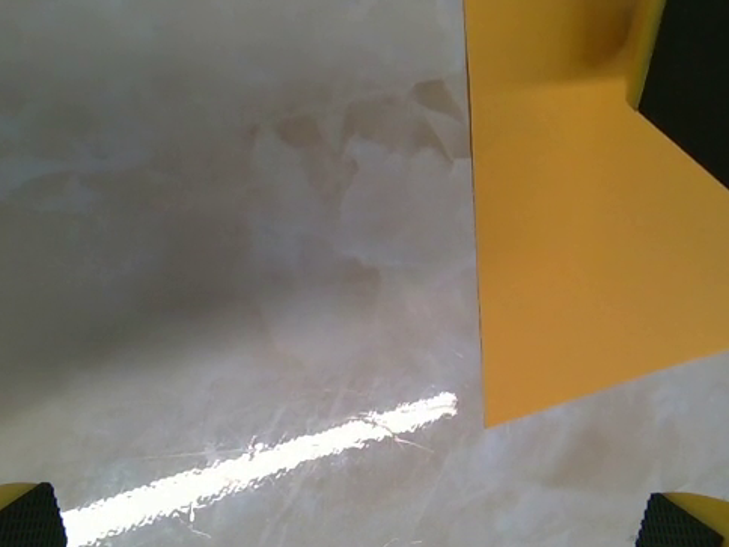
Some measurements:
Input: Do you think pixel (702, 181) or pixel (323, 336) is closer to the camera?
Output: pixel (323, 336)
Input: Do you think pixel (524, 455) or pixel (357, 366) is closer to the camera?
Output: pixel (357, 366)
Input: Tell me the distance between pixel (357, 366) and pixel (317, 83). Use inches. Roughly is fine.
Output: 3in
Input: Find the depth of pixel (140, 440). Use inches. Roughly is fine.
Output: 5in
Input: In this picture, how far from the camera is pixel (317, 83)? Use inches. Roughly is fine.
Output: 5in
